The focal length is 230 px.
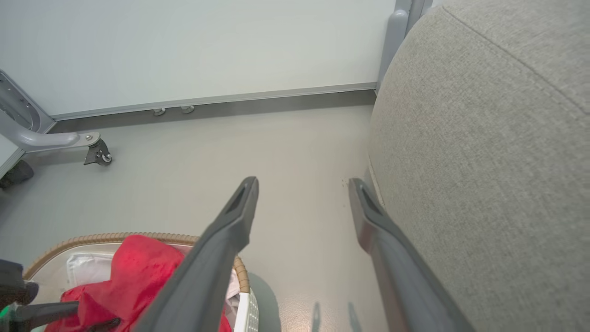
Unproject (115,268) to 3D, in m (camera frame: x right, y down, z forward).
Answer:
(-0.190, 0.092, 0.230)

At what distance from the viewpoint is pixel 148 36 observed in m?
0.50

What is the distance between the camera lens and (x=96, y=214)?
498mm

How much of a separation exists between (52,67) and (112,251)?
0.59 metres

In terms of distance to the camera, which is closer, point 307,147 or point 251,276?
point 251,276

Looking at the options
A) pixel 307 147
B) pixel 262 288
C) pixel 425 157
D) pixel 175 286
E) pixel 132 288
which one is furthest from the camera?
pixel 307 147

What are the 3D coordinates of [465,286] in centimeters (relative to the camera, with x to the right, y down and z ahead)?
(11.5, 7.1, 14.7)

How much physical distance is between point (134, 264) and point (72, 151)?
0.65 meters

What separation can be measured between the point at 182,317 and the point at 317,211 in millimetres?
420

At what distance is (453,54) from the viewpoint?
0.601 feet

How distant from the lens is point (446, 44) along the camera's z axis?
7.63 inches

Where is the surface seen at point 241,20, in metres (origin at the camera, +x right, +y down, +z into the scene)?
(-0.117, -0.351, 0.477)

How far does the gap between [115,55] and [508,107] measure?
0.74 meters

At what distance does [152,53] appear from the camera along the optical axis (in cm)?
52.7

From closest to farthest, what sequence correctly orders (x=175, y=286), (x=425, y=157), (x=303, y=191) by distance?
(x=175, y=286), (x=425, y=157), (x=303, y=191)

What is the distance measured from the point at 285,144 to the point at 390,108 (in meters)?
0.36

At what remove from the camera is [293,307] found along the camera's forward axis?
364mm

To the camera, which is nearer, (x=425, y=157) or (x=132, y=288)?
(x=425, y=157)

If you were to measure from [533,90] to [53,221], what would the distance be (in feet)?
2.65

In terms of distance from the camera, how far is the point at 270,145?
59.3cm

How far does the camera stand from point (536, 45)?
136 mm

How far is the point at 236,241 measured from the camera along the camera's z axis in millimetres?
87
